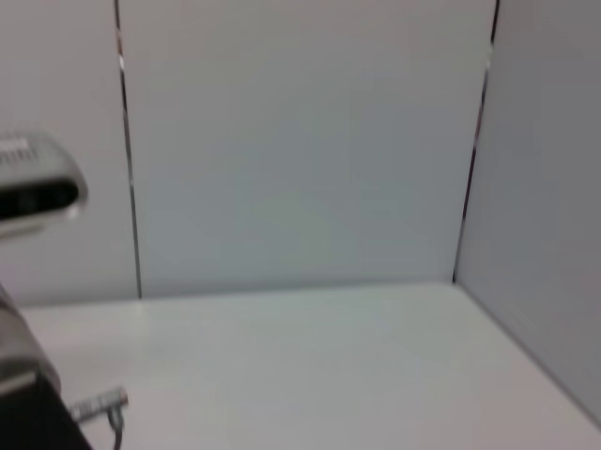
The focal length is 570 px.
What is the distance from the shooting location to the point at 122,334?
60.4 centimetres

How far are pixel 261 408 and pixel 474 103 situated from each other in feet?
1.38

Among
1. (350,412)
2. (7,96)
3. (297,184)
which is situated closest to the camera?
(350,412)

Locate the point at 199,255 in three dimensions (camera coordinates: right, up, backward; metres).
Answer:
(-0.129, -0.035, -0.684)

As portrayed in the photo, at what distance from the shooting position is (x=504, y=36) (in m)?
0.63

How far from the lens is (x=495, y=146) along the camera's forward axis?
652 mm

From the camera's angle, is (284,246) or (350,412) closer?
(350,412)

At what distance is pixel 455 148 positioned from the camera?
0.69m

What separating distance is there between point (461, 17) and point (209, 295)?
0.43 metres

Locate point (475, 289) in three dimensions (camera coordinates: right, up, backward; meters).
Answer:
(0.210, -0.078, -0.709)

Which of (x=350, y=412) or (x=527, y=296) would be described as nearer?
(x=350, y=412)

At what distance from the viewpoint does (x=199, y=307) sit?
0.66 meters

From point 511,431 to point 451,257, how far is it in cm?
28.6

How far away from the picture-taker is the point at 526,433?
496mm

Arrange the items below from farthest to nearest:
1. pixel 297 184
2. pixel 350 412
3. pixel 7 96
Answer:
pixel 297 184 → pixel 7 96 → pixel 350 412

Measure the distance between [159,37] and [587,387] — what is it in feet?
1.74

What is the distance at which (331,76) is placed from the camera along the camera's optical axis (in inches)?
24.72

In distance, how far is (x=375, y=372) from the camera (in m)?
0.56

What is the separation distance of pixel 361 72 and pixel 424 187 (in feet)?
0.54

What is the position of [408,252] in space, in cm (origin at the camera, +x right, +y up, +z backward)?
(13.1, -3.4, -73.5)

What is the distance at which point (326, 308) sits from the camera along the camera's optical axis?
673mm

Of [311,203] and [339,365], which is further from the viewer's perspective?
[311,203]

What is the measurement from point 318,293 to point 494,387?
0.24 metres
